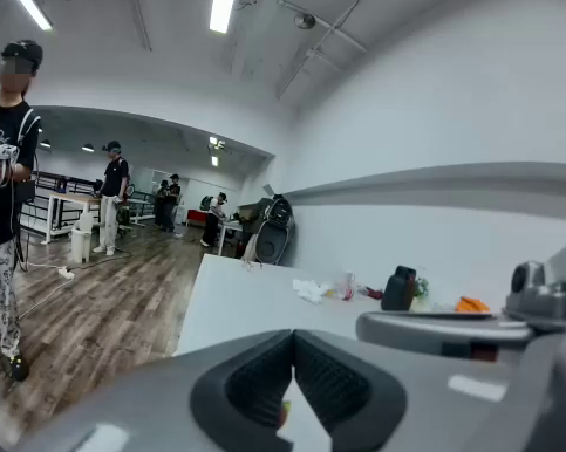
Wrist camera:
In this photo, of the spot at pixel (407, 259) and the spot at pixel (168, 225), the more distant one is the spot at pixel (168, 225).
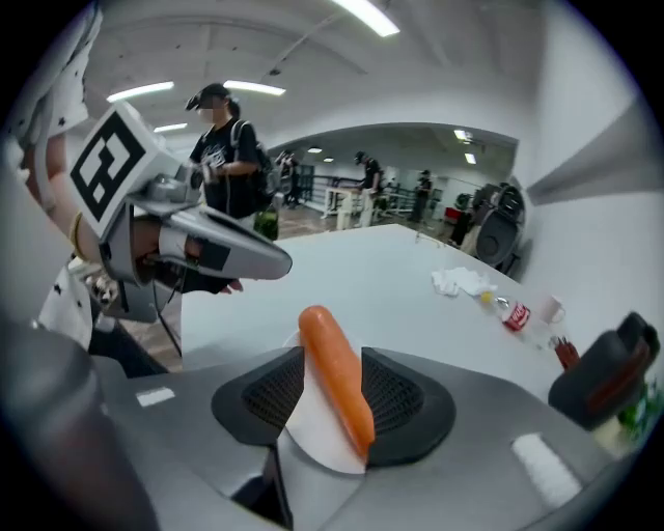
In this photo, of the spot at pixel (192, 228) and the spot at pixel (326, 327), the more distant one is the spot at pixel (326, 327).
